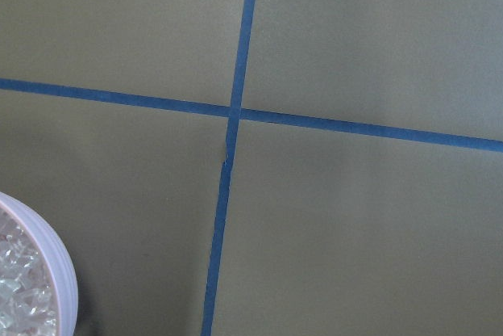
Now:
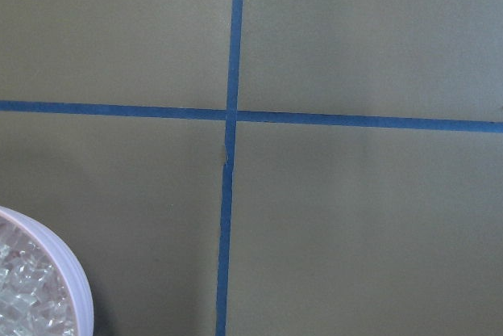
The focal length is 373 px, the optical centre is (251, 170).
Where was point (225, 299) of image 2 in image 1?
[213, 299]
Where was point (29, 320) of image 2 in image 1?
[11, 306]
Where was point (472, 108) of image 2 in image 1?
[482, 125]
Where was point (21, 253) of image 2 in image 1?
[8, 237]
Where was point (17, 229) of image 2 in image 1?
[5, 213]
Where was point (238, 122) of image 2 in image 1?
[241, 120]
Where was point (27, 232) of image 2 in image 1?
[14, 217]
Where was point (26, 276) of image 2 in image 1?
[11, 261]
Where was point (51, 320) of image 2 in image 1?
[34, 308]
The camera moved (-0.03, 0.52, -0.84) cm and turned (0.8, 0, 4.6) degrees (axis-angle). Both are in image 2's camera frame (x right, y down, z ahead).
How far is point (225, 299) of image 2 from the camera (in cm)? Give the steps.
Match in image 1: (213, 299)
Lens distortion: small
With the camera's turn undone = (213, 299) rotated by (-0.8, 0, -4.6) degrees = (224, 308)
Parallax in y = 308 - 299 = 9 px, too small to triangulate
Depth by eye: about 34.8 cm
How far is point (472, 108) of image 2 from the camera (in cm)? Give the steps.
Match in image 1: (482, 125)
Lens distortion: small
With the camera's turn undone = (482, 125) rotated by (-0.8, 0, -4.6) degrees = (477, 112)
Parallax in x = 477 - 472 = 5 px, too small to triangulate
Depth by eye: about 35.4 cm
